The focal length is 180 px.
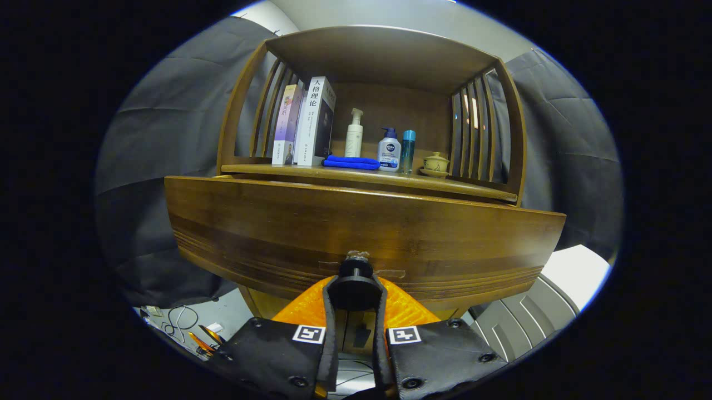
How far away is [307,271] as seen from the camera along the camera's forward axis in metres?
0.15

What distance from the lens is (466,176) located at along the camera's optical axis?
0.44 m

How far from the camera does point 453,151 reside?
20.58 inches

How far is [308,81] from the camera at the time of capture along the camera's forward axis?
482 mm

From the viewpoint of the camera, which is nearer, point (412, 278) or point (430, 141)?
point (412, 278)

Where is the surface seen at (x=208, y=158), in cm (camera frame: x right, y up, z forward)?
(-70.5, 26.4, 59.5)

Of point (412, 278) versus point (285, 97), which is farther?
point (285, 97)

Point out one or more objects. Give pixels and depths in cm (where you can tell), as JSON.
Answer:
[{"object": "pump bottle", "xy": [354, 134], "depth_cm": 50.2}, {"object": "white-and-blue bottle", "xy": [389, 150], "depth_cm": 49.4}, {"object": "countertop", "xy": [473, 189]}, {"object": "folded blue cloth", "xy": [351, 162], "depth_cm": 45.9}, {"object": "round dark knob", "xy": [356, 289], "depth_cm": 11.1}, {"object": "small lidded cup", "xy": [436, 164], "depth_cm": 50.7}]

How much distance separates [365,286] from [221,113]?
3.366 feet

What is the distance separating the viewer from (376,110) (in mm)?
562

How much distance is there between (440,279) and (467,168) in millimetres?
417

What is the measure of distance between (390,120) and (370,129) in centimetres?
8.3

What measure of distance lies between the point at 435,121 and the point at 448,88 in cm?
16.4

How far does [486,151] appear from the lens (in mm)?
361

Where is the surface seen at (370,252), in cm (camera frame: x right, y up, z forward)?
(0.8, -4.2, 14.3)

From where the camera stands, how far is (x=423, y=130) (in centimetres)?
57.3

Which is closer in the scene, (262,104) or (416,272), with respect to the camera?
(416,272)

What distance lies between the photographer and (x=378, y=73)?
0.42m
